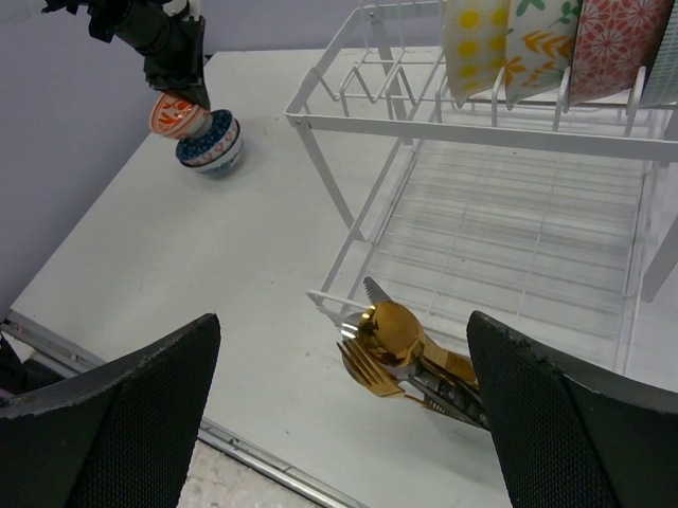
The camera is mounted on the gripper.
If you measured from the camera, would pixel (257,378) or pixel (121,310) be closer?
pixel (257,378)
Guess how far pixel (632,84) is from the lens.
about 22.5 cm
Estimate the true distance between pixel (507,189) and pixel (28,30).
about 83.6 cm
